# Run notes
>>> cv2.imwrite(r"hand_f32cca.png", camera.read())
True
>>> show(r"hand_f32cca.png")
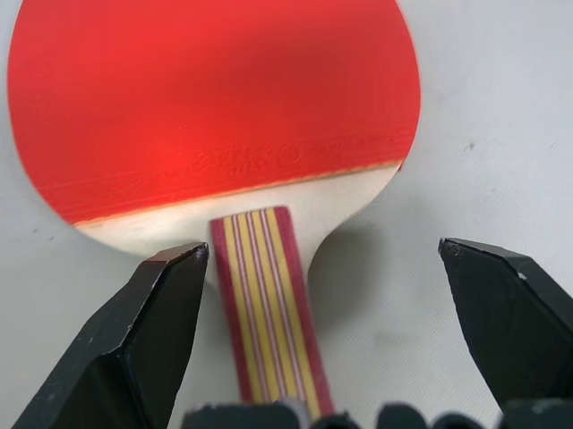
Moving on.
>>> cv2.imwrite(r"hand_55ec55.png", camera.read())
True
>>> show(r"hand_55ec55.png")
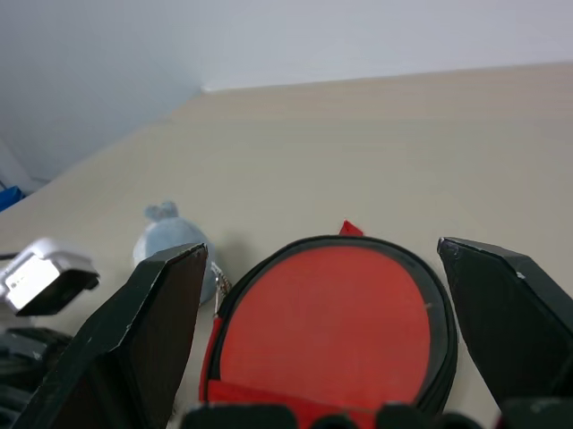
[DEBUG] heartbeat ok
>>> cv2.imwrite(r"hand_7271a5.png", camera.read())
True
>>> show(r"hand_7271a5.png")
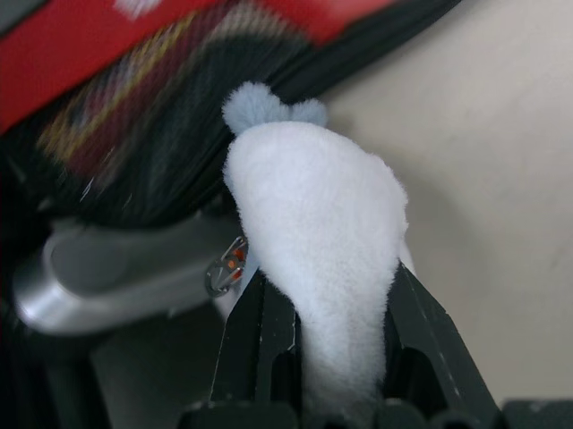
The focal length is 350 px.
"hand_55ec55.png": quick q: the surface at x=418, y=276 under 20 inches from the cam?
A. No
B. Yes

B.

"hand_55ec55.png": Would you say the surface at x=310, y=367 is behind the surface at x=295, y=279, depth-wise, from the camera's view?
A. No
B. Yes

A.

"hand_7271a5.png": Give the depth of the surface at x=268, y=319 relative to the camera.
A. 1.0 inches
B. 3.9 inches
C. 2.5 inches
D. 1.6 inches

C.

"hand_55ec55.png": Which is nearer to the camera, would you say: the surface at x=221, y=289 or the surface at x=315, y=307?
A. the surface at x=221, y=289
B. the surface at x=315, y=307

B.

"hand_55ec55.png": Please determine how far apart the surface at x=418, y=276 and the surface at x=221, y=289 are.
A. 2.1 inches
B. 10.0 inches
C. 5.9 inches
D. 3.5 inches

C.

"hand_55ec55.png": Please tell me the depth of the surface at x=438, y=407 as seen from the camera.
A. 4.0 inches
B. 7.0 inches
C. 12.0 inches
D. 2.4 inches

B.

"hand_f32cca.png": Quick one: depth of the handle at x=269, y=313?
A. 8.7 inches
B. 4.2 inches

B.

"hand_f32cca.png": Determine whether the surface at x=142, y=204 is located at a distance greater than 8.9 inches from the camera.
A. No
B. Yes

A.

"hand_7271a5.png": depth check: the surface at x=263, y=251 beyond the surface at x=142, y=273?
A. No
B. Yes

A.

